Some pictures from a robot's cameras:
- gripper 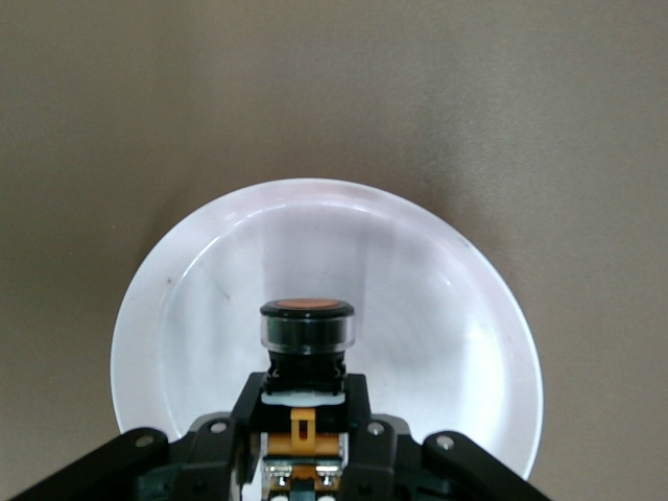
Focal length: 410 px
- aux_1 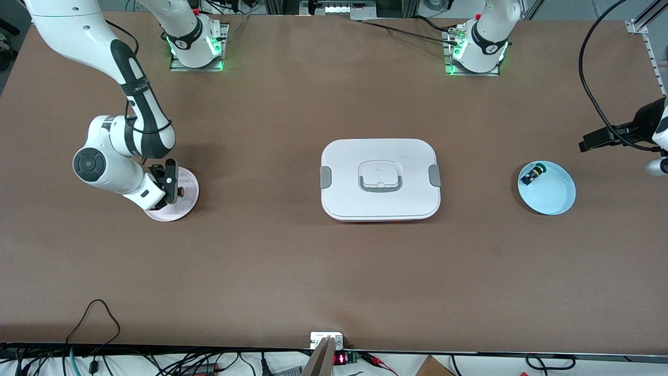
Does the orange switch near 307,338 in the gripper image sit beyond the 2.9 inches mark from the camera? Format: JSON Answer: {"answer": true}
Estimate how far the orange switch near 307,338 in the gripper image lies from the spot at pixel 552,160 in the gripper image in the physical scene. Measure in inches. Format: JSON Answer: {"answer_in": 4.7}
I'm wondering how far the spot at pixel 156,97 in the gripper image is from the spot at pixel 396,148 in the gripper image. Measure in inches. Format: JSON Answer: {"answer_in": 4.3}
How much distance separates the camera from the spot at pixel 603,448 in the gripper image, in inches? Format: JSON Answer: {"answer_in": 6.8}
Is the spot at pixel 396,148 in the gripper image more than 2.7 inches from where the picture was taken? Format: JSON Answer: {"answer": true}
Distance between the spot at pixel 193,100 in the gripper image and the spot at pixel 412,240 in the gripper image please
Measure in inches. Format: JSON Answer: {"answer_in": 4.4}
